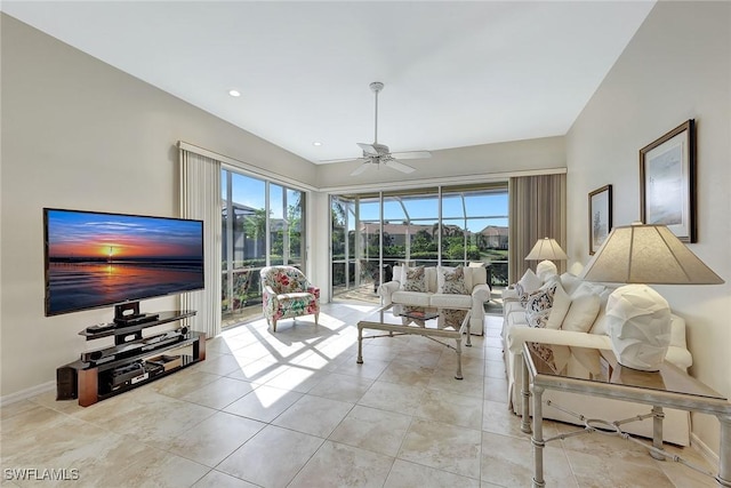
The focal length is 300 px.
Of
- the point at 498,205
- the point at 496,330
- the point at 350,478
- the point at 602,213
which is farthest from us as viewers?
the point at 498,205

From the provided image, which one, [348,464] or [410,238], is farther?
[410,238]

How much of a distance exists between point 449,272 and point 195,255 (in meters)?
3.64

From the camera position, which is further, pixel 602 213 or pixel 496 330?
pixel 496 330

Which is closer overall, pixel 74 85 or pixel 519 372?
pixel 519 372

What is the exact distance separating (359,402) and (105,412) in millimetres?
1984

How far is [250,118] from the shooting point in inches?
168

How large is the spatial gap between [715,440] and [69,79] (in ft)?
18.2

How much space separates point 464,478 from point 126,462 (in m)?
1.99

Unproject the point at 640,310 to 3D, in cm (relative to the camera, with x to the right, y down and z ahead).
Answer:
(136, 33, 146)

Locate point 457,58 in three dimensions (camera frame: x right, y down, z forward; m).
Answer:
(0.90, -1.80, 2.88)

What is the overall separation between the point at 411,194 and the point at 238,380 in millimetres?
4590

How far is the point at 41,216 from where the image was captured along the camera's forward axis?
259 centimetres

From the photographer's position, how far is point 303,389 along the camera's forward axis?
2.66 meters

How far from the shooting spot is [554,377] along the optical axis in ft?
4.77

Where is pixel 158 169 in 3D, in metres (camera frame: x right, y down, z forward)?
(-2.45, -0.88, 3.50)

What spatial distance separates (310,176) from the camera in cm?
650

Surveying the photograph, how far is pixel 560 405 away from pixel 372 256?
469cm

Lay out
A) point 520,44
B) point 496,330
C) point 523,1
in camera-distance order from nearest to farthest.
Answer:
point 523,1, point 520,44, point 496,330

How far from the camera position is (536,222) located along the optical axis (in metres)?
5.07

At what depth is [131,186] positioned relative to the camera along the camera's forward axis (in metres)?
3.24

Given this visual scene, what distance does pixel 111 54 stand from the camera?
2852 mm

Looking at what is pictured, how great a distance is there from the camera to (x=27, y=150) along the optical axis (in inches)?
98.5
